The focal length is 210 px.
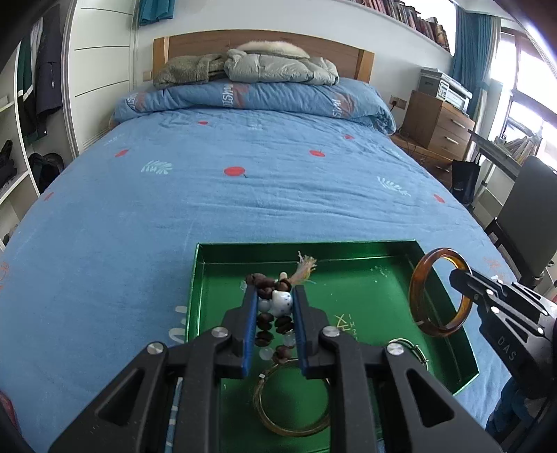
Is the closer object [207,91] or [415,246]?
[415,246]

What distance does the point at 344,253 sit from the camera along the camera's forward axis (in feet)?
0.85

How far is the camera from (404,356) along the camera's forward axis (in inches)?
2.17

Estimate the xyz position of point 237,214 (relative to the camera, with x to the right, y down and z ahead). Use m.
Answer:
(-0.056, -0.029, 0.313)

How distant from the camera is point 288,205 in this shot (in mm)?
347

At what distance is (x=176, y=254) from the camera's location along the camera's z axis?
0.24m

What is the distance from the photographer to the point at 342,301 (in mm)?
224

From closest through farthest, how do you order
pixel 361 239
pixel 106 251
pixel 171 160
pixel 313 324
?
pixel 313 324, pixel 106 251, pixel 361 239, pixel 171 160

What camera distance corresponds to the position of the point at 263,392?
14.6 cm

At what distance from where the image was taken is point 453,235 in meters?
0.36

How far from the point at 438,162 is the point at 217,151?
5.474 ft

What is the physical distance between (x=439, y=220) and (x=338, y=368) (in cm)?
50.5

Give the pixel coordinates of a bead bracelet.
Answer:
[273,314]

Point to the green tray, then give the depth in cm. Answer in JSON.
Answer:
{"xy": [449, 314], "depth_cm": 18.9}

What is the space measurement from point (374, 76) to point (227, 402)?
74.07 inches

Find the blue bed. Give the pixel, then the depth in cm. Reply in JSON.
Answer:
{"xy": [244, 195], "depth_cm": 35.1}

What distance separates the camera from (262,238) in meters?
0.28

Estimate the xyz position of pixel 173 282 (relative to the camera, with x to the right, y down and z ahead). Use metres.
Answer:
(-0.115, 0.053, 0.217)

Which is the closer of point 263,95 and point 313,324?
point 313,324

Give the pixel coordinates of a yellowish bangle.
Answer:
[292, 408]

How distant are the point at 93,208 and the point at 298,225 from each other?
0.38 metres
